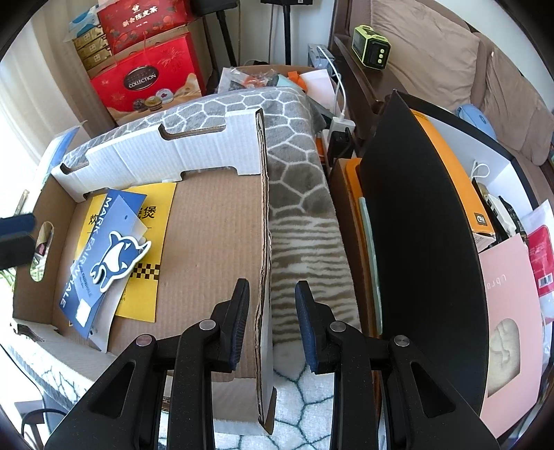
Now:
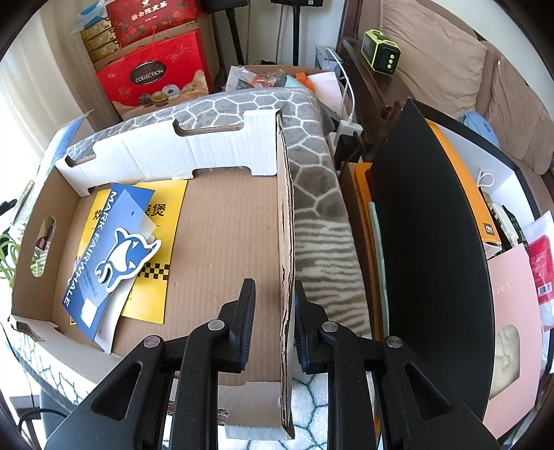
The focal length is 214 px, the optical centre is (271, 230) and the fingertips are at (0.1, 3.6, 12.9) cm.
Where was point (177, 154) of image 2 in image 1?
[164, 157]
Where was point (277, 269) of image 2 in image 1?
[260, 267]
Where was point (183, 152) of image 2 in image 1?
[170, 155]
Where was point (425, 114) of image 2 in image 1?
[411, 105]
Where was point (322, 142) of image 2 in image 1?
[309, 139]
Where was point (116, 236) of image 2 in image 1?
[110, 239]
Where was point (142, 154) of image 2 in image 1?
[132, 159]
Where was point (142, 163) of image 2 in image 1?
[133, 167]
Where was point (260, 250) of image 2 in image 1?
[245, 248]
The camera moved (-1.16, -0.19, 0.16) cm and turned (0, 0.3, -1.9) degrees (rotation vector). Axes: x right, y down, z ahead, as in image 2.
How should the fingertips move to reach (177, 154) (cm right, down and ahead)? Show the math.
In image 1: (164, 157)
Lens distortion: too large to triangulate
Estimated depth ≈ 15.5 cm
Right of the camera ≈ -7.7 cm
Down from the camera ≈ -6.2 cm
Offset = (right, down, depth) − fingertips = (-7.7, -6.2, 15.5) − (0.1, 3.6, 12.9) = (-7.8, -9.8, 2.6) cm
If I closed now, would that point be between the fingertips? no
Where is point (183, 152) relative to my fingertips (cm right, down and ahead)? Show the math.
In image 1: (170, 155)
Lens distortion: too large to triangulate
Estimated depth ≈ 15.4 cm
Right of the camera ≈ -7.1 cm
Down from the camera ≈ -6.3 cm
Offset = (right, down, depth) − fingertips = (-7.1, -6.3, 15.4) − (0.1, 3.6, 12.9) = (-7.2, -9.9, 2.5) cm
If I closed now, would that point be between the fingertips? no
